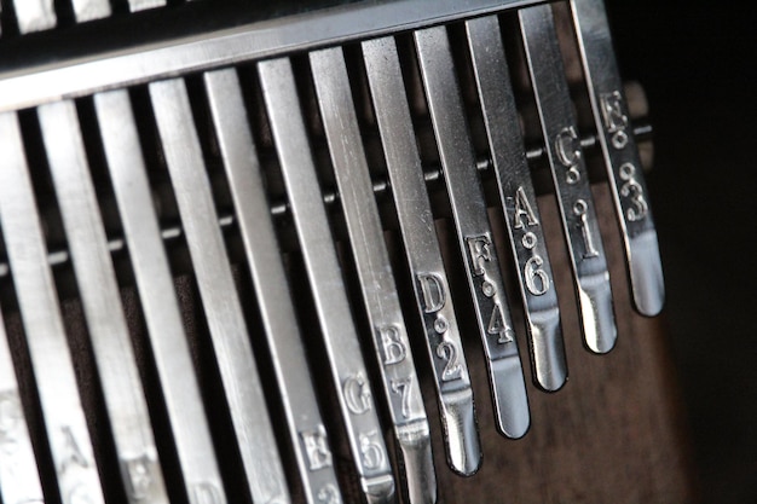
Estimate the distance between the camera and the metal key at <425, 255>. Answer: Approximately 0.171 m.
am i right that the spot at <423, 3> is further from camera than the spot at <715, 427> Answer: No.
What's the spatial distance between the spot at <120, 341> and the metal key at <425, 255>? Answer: Approximately 0.037 m.
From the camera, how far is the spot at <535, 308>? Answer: Approximately 0.173 m.
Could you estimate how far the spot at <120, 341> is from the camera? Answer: Approximately 0.167 m.
